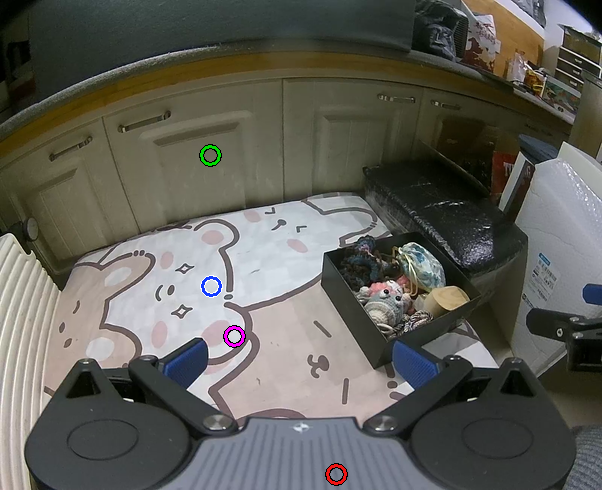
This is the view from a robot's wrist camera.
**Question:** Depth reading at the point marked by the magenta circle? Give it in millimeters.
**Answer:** approximately 389 millimeters

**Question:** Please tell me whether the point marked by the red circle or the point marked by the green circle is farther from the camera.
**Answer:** the point marked by the green circle

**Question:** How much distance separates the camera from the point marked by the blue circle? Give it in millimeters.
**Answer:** approximately 457 millimeters

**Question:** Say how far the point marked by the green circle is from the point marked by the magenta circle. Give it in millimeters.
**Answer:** approximately 354 millimeters

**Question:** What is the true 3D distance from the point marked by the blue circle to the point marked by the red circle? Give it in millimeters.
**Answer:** approximately 441 millimeters

